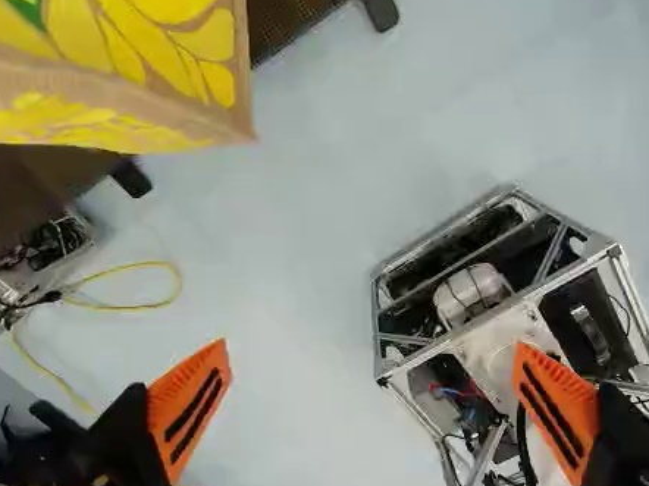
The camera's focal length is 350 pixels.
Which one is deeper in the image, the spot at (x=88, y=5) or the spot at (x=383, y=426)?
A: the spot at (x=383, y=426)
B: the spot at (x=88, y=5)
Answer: A
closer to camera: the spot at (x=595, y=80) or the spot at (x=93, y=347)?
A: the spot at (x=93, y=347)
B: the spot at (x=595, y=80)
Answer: B
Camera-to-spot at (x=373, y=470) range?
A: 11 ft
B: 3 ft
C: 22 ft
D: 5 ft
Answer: D
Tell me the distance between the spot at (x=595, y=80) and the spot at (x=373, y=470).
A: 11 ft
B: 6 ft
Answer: B
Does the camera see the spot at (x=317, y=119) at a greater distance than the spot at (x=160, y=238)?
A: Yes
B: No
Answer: B
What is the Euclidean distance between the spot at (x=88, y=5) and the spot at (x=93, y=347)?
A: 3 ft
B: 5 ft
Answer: B
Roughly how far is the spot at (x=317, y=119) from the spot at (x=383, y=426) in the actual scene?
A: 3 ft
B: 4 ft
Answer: B
